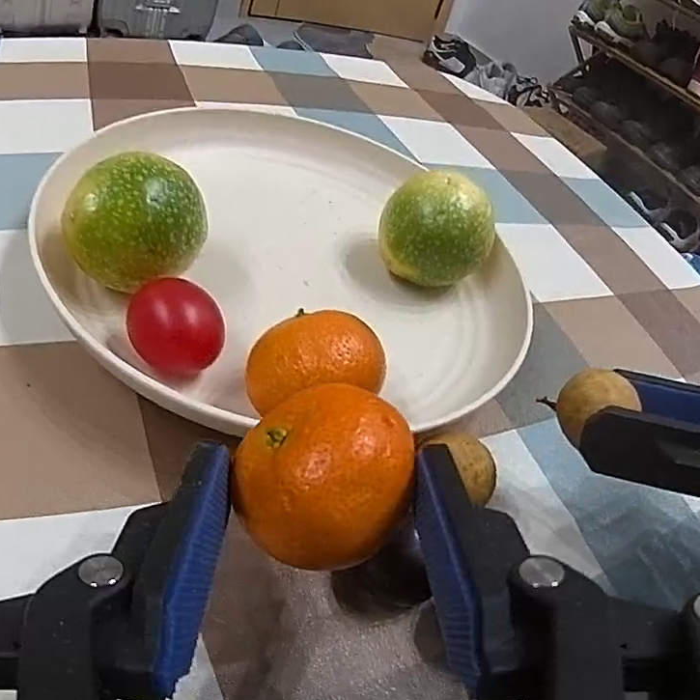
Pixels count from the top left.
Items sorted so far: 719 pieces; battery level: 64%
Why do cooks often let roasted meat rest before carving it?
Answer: Resting helps the meat hold on to its juices when it is cut.
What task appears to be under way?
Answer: Moving fruit with a gripper
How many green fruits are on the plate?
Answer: There are two green fruits on the plate.
What would you say the width of the tomato located at x=176, y=324 is? A rough figure will do.
Answer: 34 millimeters.
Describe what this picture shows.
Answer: A black and blue gripper holds an orange citrus fruit near a cream plate with two green fruits, a small red fruit and another orange one, on a checked tablecloth.
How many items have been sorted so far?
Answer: 719 pieces
